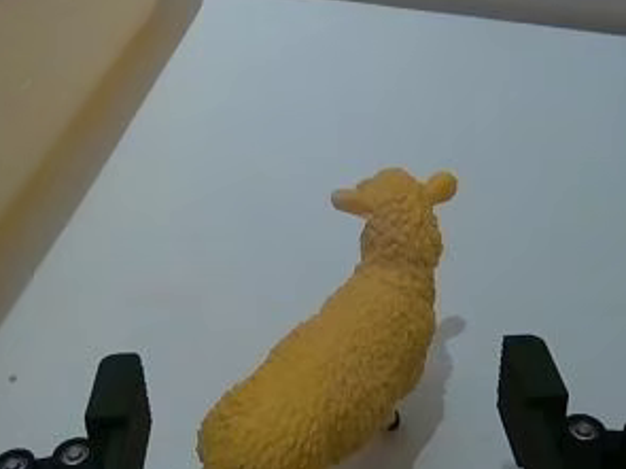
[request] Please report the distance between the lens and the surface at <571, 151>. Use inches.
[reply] 11.8 inches
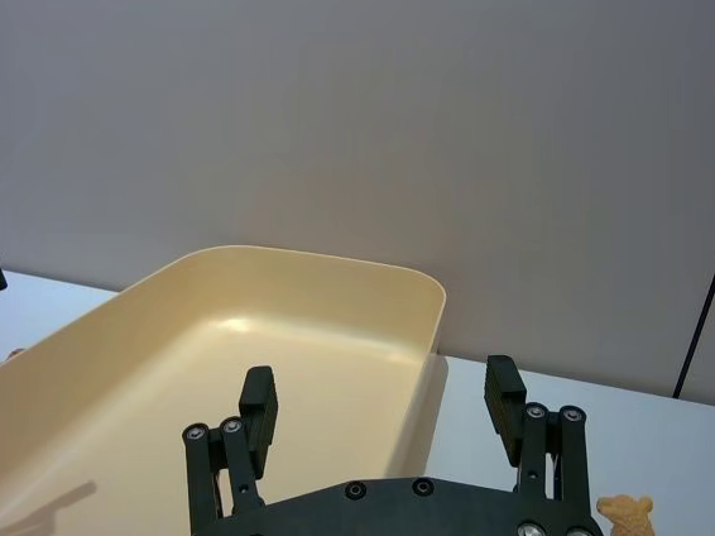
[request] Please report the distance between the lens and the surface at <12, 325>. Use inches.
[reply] 19.3 inches
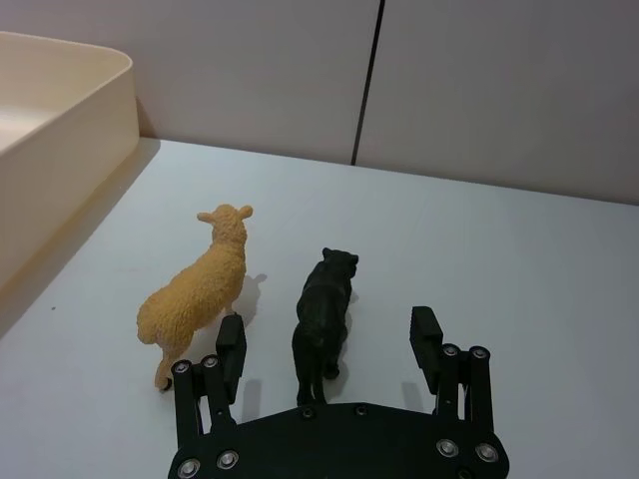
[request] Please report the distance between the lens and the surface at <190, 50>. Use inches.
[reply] 13.5 inches
